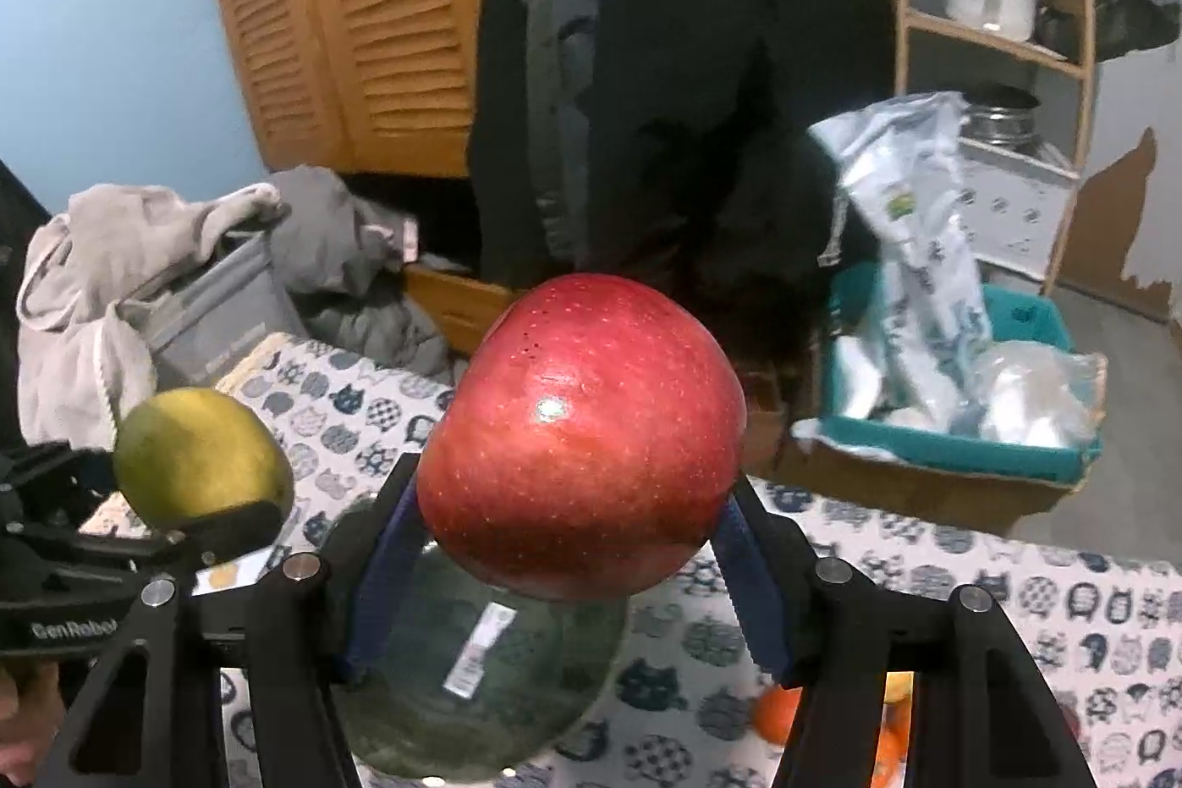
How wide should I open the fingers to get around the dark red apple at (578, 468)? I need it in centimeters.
5.3
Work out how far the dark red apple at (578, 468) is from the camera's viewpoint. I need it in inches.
3.1
